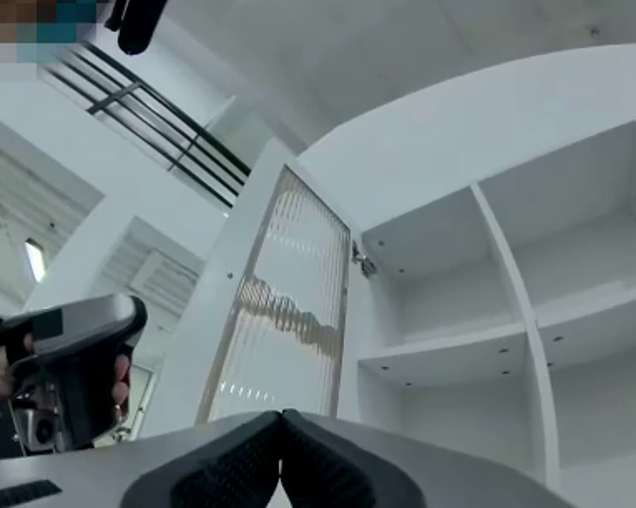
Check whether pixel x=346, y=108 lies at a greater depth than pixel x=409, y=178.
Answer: Yes
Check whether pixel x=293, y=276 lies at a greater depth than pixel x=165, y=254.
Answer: No
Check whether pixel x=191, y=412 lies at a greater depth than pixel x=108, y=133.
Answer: No
